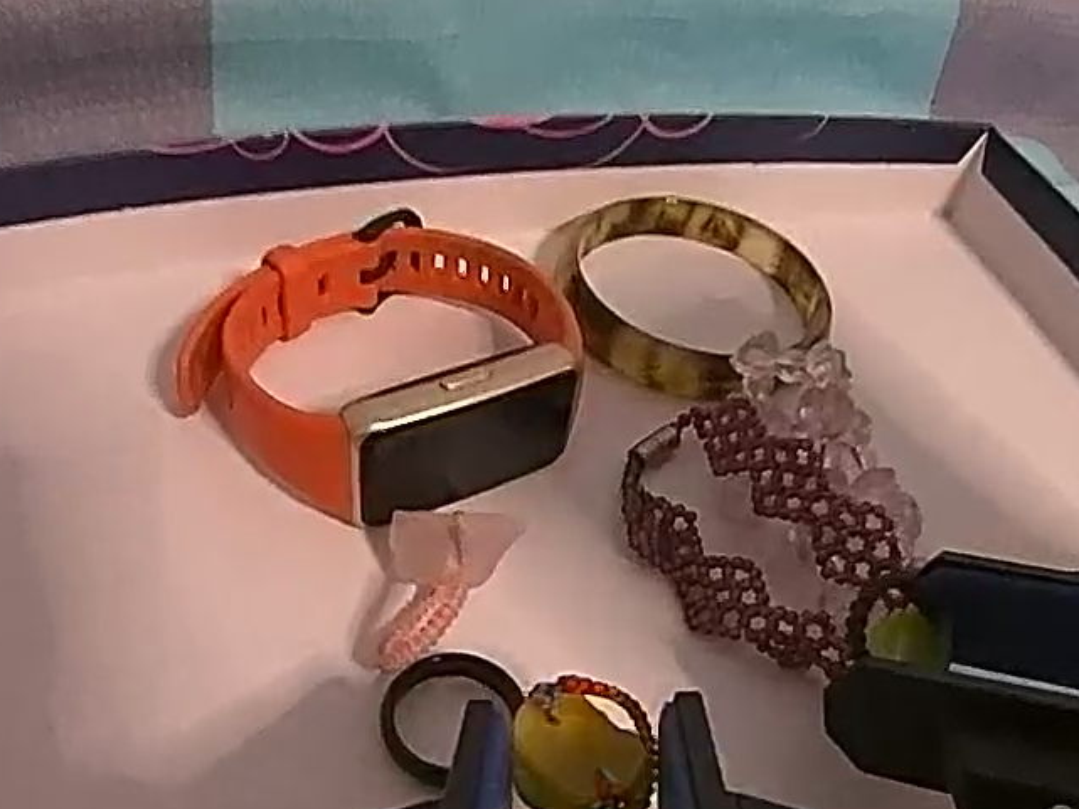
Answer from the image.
Prompt: What is the camera-frame offset (left/right, up/down, forward/back) of the pink charm at 441,554 relative to the orange watch at 460,433? (in centimetres) Positive means right and down and forward.
Response: (-0.2, +1.9, -0.5)

Prompt: Does the width of the orange watch exceed 3.8 centimeters? Answer yes or no.
Response: Yes.

